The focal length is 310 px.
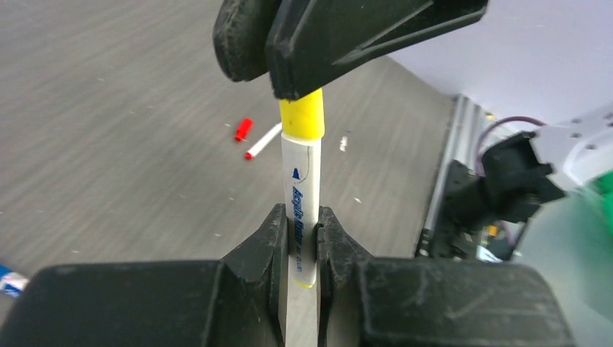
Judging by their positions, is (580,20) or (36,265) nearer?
(36,265)

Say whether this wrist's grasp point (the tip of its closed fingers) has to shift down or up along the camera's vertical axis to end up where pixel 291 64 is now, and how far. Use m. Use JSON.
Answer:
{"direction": "up", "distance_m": 0.040}

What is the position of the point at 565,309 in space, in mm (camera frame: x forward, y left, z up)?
(455, -382, -196)

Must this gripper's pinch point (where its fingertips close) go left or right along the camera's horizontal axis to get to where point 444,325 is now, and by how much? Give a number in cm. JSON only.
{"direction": "right", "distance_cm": 1.6}

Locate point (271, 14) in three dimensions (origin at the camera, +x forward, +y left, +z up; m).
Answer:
(0.070, 0.008, 0.036)

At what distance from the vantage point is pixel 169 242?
300 millimetres

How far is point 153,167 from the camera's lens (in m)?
0.332

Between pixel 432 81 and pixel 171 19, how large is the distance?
0.495 m

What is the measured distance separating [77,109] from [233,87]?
18.2 centimetres

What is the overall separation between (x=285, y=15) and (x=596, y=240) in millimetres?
757

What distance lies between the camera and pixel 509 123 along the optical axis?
0.642m

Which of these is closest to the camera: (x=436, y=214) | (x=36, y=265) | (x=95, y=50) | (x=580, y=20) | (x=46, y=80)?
(x=36, y=265)

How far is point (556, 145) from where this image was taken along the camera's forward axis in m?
0.328

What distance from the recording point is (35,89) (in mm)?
325

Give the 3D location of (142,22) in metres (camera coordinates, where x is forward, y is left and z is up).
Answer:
(0.426, 0.226, 0.211)

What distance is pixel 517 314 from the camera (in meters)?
0.031

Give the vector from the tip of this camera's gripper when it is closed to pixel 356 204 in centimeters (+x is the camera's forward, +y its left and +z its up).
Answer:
(26.0, -6.7, -2.0)

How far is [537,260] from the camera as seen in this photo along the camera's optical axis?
0.486 m

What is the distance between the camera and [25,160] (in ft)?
0.947

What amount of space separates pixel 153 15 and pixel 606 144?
1.850 ft

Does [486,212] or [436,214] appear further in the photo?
[436,214]

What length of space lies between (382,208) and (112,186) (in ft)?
1.047

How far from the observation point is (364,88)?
54.3cm

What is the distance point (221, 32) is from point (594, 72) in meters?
0.695

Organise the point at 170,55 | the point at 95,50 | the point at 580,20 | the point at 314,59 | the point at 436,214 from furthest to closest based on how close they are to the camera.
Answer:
the point at 580,20 > the point at 436,214 > the point at 170,55 > the point at 95,50 > the point at 314,59

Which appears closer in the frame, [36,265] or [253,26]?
[253,26]

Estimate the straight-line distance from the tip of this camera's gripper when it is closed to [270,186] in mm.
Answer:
229
